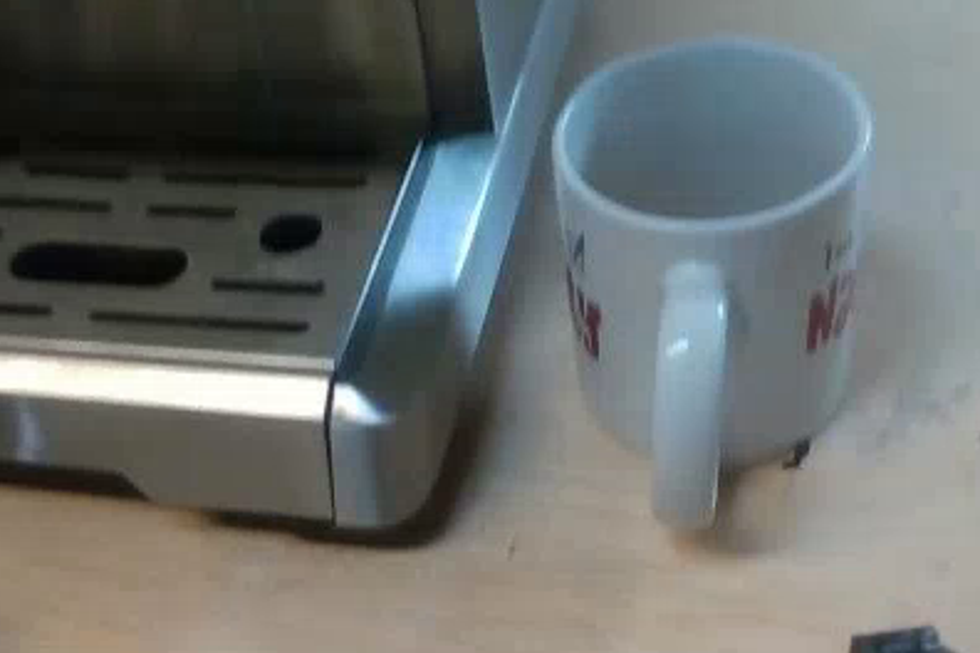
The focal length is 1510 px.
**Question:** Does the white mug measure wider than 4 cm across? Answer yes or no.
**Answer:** yes

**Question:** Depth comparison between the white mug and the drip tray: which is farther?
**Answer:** the drip tray

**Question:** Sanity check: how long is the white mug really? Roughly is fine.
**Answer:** 12 cm

